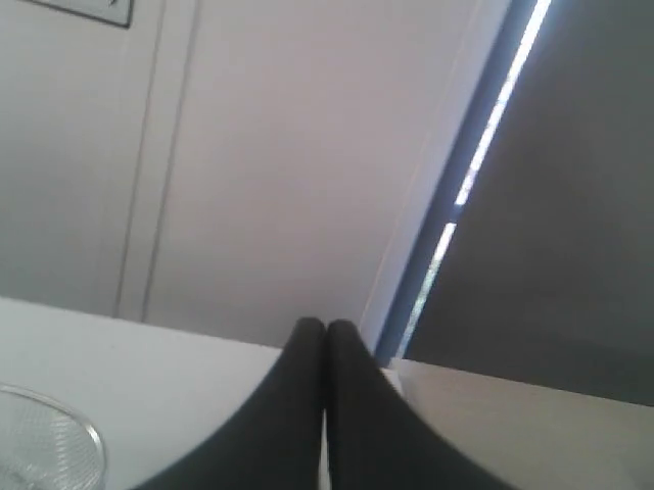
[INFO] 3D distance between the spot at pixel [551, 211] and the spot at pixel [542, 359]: 0.36 m
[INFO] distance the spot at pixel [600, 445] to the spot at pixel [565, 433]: 0.05 m
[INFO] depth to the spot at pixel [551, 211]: 0.99 m
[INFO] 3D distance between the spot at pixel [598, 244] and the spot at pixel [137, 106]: 0.93 m
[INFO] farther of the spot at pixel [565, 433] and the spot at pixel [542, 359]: the spot at pixel [542, 359]
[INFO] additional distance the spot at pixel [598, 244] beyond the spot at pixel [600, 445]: 0.22 m
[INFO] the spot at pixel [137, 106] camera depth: 0.92 m
